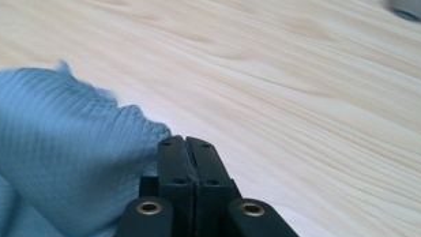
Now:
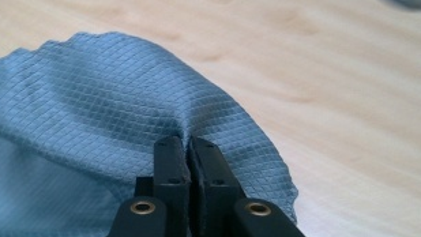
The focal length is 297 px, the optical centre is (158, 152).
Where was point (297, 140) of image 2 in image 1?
[318, 128]
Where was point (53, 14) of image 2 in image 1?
[99, 18]
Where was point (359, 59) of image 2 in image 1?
[372, 62]
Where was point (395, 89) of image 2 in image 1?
[406, 88]
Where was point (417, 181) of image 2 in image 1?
out of view
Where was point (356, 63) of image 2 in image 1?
[369, 65]
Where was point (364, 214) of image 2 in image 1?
[380, 191]
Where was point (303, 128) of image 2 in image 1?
[322, 118]
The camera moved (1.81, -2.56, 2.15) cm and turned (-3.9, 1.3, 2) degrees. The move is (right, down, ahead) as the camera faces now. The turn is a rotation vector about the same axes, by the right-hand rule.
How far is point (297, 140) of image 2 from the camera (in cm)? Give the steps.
In image 1: (318, 128)
Lens distortion: small
Corrected for the turn = (318, 128) rotated by (3.9, -1.3, -2) degrees = (309, 102)
Parallax in y = 102 - 140 = -38 px
Pixels from centre = 102 - 152 = -50 px
Depth = (focal length * move down - pixels from centre * move ahead) / parallax = (297 * (-2.56) - (-50) * 2.15) / (-38) = (-760.32 - (-107.5)) / (-38) = -652.82 / (-38) = 17.2 cm
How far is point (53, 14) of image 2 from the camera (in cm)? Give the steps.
In image 1: (99, 18)
Lens distortion: small
Corrected for the turn = (99, 18) rotated by (3.9, -1.3, -2) degrees = (85, -6)
Parallax in x = 85 - 53 = 32 px
Pixels from centre = 85 - 158 = -73 px
Depth = (focal length * move right - pixels from centre * move ahead) / parallax = (297 * 1.81 - (-73) * 2.15) / 32 = (537.57 - (-156.95)) / 32 = 694.52 / 32 = 21.7 cm
